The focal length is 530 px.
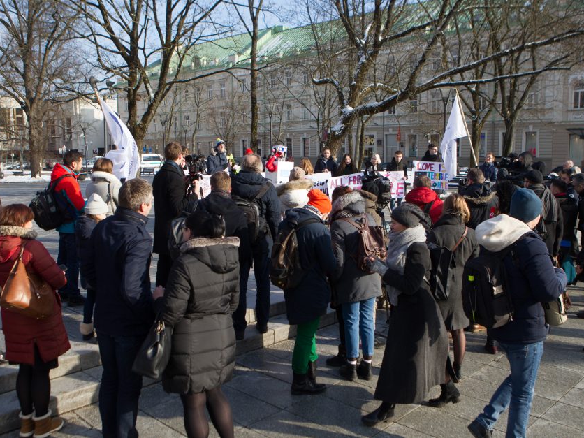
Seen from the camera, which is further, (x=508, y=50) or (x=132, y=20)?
(x=132, y=20)

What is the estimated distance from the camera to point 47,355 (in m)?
3.66

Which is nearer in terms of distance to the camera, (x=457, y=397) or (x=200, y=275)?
(x=200, y=275)

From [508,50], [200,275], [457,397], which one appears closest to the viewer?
[200,275]

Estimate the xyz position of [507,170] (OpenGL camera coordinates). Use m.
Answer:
(3.63, 0.81, -8.91)

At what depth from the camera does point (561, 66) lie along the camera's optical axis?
12.9 m

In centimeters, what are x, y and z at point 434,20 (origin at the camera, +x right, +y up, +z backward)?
(291, 406, -1087)

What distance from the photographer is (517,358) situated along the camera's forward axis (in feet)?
11.2

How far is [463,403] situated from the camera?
441 cm

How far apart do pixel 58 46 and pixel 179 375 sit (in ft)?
102

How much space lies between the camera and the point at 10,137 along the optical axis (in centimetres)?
4456

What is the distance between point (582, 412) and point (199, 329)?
3172mm

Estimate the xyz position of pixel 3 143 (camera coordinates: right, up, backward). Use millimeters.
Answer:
(-22793, 5971, -42739)

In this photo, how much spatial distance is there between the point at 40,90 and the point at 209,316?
33.7m

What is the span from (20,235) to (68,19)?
11.2 metres

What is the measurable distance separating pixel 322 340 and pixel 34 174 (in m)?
35.3

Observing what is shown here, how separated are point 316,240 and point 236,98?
186ft

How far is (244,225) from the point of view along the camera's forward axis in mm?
5140

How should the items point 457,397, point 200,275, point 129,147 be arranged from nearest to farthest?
point 200,275
point 457,397
point 129,147

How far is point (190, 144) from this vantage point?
67.3m

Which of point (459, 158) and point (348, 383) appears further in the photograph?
point (459, 158)

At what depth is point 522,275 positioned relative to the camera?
10.9ft

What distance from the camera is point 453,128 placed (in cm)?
1122
